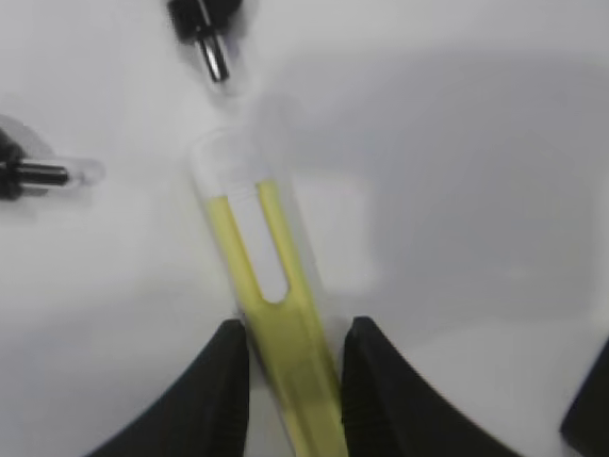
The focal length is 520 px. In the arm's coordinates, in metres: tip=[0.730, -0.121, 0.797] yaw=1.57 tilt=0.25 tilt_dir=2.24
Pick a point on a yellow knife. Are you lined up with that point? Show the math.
Yellow knife: pixel (280, 342)
Going straight down, the gripper lands at: (293, 334)
Gap right in the picture ~ -0.003 m
Gap up in the picture ~ -0.001 m
Picture right, in the arm's axes = (cos(yaw), sin(yaw)) = (cos(1.57), sin(1.57)) = (0.001, 1.000)
Picture up, in the arm's axes = (-sin(yaw), cos(yaw)) = (-1.000, 0.001)
Move = gap right * picture right + gap up * picture up = -0.003 * (0.001, 1.000) + (-0.001) * (-1.000, 0.001) = (0.001, -0.003) m
Goal = tip + move = (0.730, -0.121) + (0.001, -0.003) = (0.731, -0.124) m
Length of the move = sqrt(0.001**2 + (-0.003)**2) = 0.003 m
Lined up (within 0.02 m)? 0.003 < 0.02, so yes
